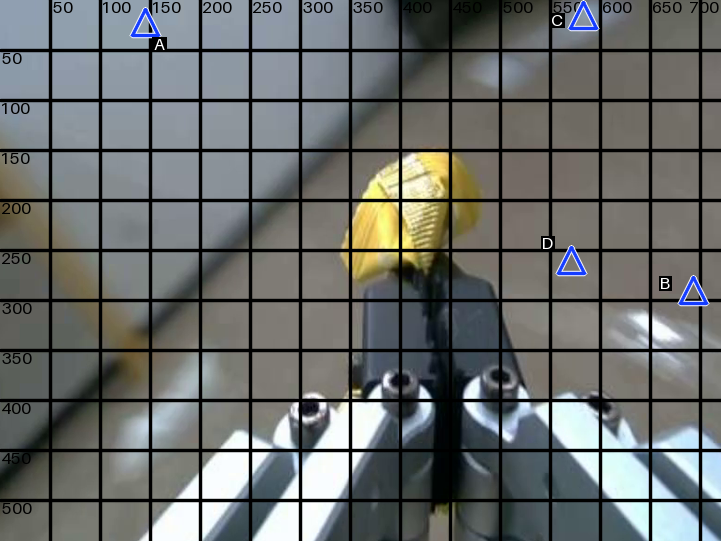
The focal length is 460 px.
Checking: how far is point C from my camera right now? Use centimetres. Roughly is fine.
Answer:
115
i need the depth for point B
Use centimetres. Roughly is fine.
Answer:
43
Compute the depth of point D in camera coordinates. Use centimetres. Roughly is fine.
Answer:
57
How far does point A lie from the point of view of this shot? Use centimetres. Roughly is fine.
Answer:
188
